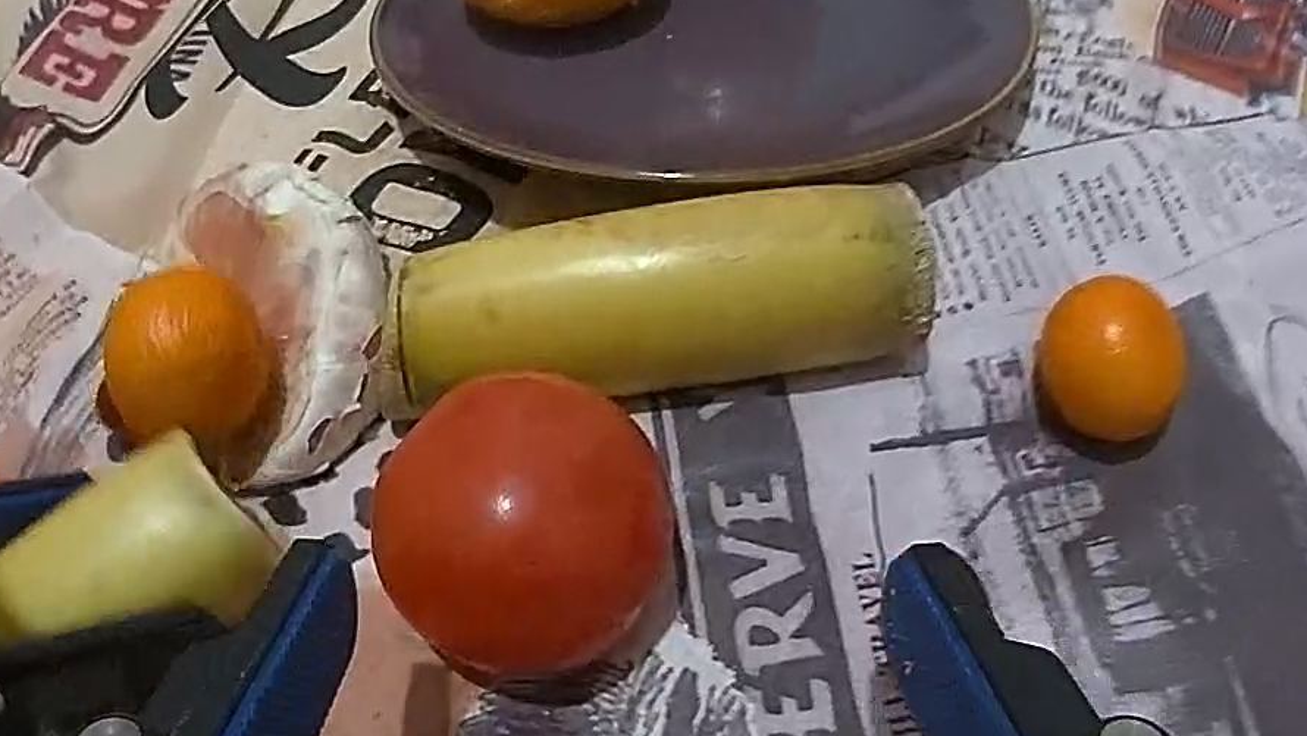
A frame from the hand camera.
<question>Would cropping away the left half of this picture keep the part of the dark plate located at x=856, y=53 in view?</question>
<answer>yes</answer>
<question>If the image were cropped to keep only x < width / 2, would the part of the dark plate located at x=856, y=53 be cut out?</question>
<answer>yes</answer>
